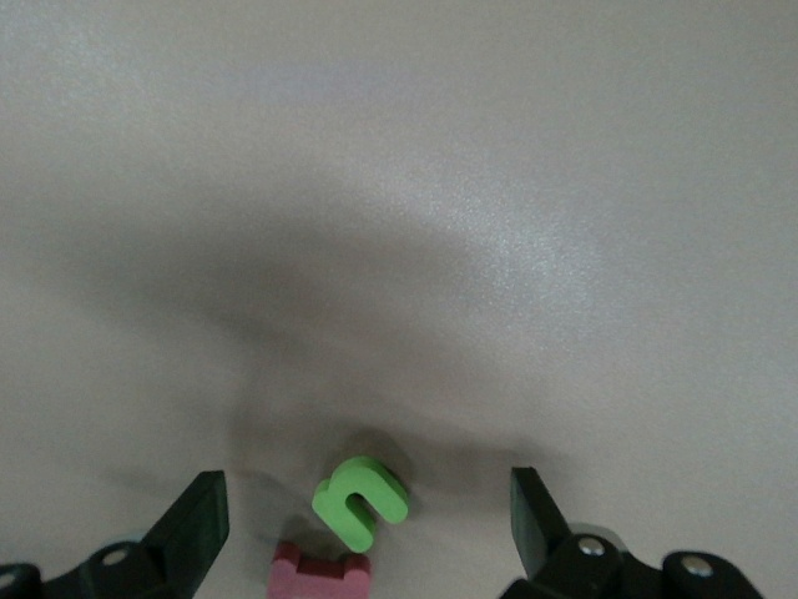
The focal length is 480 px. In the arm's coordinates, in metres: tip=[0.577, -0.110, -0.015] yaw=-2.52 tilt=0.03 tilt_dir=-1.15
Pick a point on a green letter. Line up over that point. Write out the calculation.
Green letter: pixel (359, 502)
Going straight down, the gripper lands at: (369, 477)
Gap right in the image ~ -0.003 m
Gap up in the image ~ -0.002 m
Image right, in the arm's axes = (cos(yaw), sin(yaw)) = (cos(-2.52), sin(-2.52)) = (-0.813, -0.582)
Image up, in the arm's axes = (-sin(yaw), cos(yaw)) = (0.582, -0.813)
Move = gap right * image right + gap up * image up = -0.003 * (-0.813, -0.582) + (-0.002) * (0.582, -0.813) = (0.001, 0.003) m
Target = tip + move = (0.577, -0.110) + (0.001, 0.003) = (0.578, -0.107) m
Length of the move = sqrt(0.001**2 + 0.003**2) = 0.003 m
Lined up to begin with (within 0.02 m)? 0.003 < 0.02, so yes
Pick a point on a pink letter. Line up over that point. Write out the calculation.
Pink letter: pixel (322, 577)
Going straight down, the gripper lands at: (369, 477)
Gap right in the image ~ -0.015 m
Gap up in the image ~ -0.024 m
Image right, in the arm's axes = (cos(yaw), sin(yaw)) = (cos(-2.52), sin(-2.52)) = (-0.813, -0.582)
Image up, in the arm's axes = (-sin(yaw), cos(yaw)) = (0.582, -0.813)
Move = gap right * image right + gap up * image up = -0.015 * (-0.813, -0.582) + (-0.024) * (0.582, -0.813) = (-0.002, 0.028) m
Target = tip + move = (0.577, -0.110) + (-0.002, 0.028) = (0.575, -0.082) m
Length of the move = sqrt((-0.002)**2 + 0.028**2) = 0.028 m
Lined up to begin with (within 0.02 m)? 0.028 >= 0.02, so no
